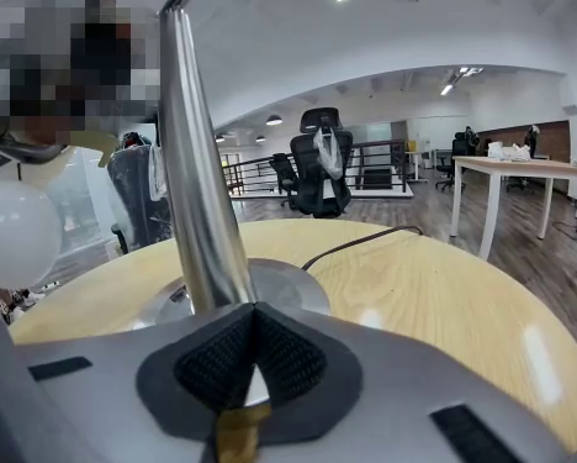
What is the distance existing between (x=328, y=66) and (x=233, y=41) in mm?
2114

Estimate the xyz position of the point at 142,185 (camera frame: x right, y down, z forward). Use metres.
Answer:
(-0.641, -0.194, 0.647)

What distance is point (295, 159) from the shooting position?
142.1 cm

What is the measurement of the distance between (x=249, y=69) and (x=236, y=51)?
604 mm

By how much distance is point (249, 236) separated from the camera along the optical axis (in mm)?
357

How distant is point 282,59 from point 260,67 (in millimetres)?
556

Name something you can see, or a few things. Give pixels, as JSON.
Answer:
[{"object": "post", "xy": [195, 173]}]

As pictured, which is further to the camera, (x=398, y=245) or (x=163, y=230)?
(x=163, y=230)

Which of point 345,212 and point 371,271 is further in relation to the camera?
point 345,212

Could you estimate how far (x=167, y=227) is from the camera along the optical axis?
2.628 ft

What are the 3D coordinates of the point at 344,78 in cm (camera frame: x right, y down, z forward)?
(108.9, -260.2, 262.9)

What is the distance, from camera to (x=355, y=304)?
0.18m

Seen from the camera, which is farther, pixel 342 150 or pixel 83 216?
pixel 83 216

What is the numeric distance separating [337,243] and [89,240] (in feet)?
14.76

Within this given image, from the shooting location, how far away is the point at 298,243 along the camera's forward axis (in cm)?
30.6

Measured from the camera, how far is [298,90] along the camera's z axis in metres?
3.06

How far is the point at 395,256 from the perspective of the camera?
236 mm

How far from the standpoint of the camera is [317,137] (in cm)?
124.8
